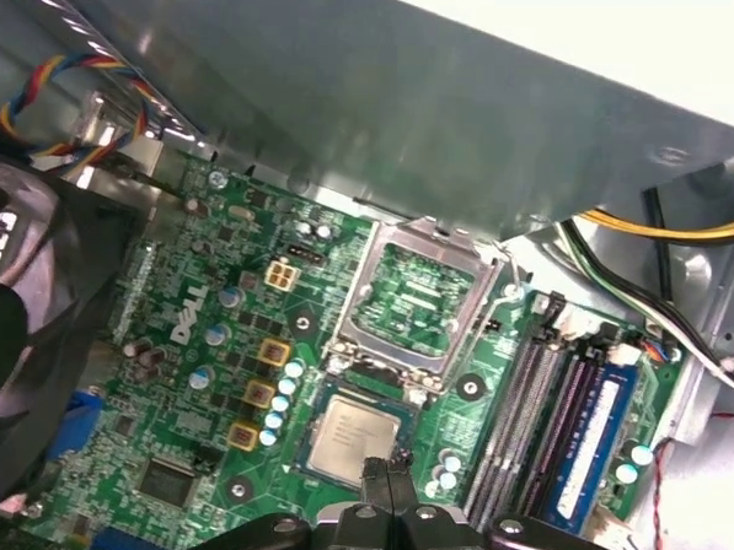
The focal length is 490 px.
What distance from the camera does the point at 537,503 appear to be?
0.20 meters

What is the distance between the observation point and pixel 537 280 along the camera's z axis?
0.22 meters

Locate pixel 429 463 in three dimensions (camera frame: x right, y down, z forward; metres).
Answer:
(0.026, 0.079, 0.202)

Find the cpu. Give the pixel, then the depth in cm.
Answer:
[354,435], 19.7 cm

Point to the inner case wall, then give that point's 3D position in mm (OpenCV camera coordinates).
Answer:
(395, 97), at (6, -35, 98)

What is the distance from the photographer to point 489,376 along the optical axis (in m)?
0.20

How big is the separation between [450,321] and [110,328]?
0.14 metres

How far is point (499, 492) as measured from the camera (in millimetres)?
198

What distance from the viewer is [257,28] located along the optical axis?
0.296 ft

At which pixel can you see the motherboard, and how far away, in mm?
(210, 355), 203 mm

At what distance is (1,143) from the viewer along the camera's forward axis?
0.428ft

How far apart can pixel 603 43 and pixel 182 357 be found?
18.8cm

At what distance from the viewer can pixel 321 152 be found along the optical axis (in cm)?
16.1

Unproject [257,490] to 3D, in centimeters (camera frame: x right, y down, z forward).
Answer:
(-4.6, 9.1, 20.0)

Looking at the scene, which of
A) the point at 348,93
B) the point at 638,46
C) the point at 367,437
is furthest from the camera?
the point at 367,437

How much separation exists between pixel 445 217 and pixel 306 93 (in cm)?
9.2

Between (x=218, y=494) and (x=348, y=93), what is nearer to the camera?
(x=348, y=93)

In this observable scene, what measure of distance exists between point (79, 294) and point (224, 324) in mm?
65

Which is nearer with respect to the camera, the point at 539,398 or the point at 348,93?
the point at 348,93

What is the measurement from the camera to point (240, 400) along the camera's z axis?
0.663 ft
